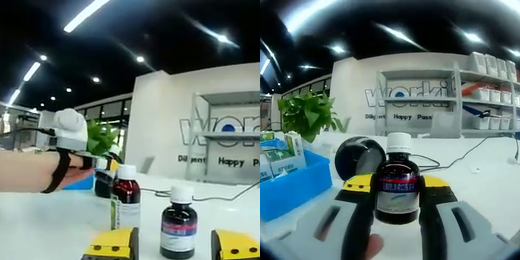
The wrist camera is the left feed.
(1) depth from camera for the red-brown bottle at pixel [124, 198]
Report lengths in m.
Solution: 0.271 metres.
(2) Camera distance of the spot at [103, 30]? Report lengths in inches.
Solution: 117.4 inches.
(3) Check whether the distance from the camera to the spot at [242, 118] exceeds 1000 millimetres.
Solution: Yes.
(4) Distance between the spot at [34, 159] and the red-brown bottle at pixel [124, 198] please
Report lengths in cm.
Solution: 15.9 centimetres.
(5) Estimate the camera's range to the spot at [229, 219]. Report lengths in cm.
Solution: 34.7 centimetres.
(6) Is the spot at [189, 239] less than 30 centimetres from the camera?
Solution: Yes.
